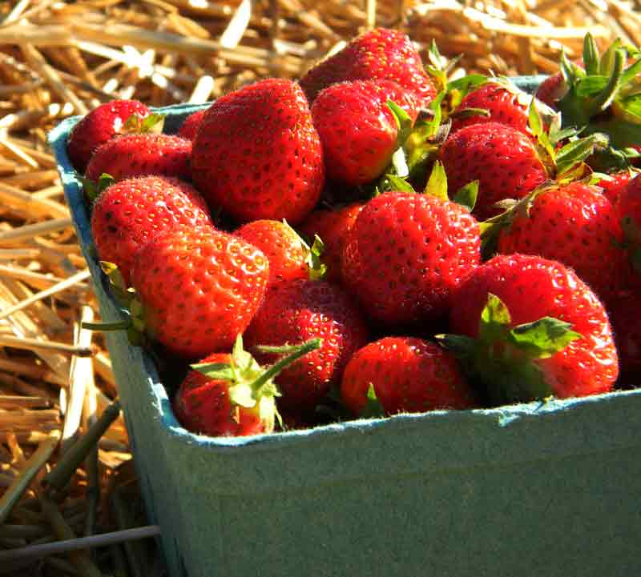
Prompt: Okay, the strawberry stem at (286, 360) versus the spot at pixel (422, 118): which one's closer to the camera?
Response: The strawberry stem at (286, 360)

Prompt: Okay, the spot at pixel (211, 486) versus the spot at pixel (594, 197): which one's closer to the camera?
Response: The spot at pixel (211, 486)

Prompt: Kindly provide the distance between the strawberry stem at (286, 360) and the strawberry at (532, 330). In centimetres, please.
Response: About 5.6 cm

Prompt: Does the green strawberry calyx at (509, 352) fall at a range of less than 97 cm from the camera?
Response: Yes

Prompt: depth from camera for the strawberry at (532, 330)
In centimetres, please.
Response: About 40.1 cm

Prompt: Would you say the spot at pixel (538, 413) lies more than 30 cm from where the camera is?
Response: Yes

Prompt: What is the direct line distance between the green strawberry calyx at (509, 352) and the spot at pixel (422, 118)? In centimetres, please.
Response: About 10.3 cm

